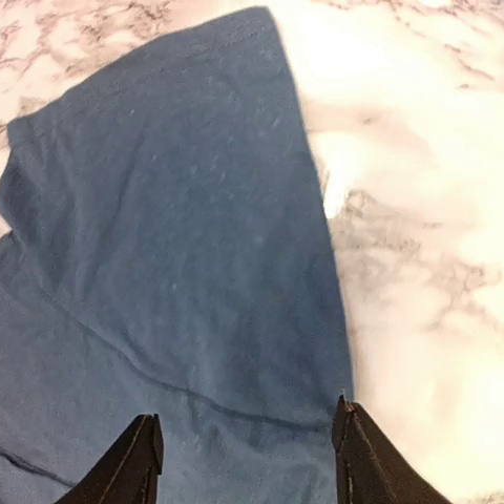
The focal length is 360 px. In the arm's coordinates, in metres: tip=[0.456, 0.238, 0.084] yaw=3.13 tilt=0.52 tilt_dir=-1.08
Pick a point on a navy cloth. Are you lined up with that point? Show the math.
Navy cloth: at (161, 280)
Where the gripper would land: (276, 364)
Gap right in the picture ≈ -0.055 m
Gap up in the picture ≈ 0.038 m
Picture right, in the arm's axes = (cos(yaw), sin(yaw)) = (cos(3.13), sin(3.13)) = (-1.000, 0.012)
Picture up, in the arm's axes = (-sin(yaw), cos(yaw)) = (-0.012, -1.000)
Move = gap right · picture right + gap up · picture up = -0.055 · (-1.000, 0.012) + 0.038 · (-0.012, -1.000) = (0.055, -0.039) m
New position = tip + move = (0.456, 0.238) + (0.055, -0.039) = (0.511, 0.199) m
Length of the move = √(0.055² + (-0.039)²) = 0.067 m
Lined up (within 0.02 m)? 0.067 ≥ 0.02, so no
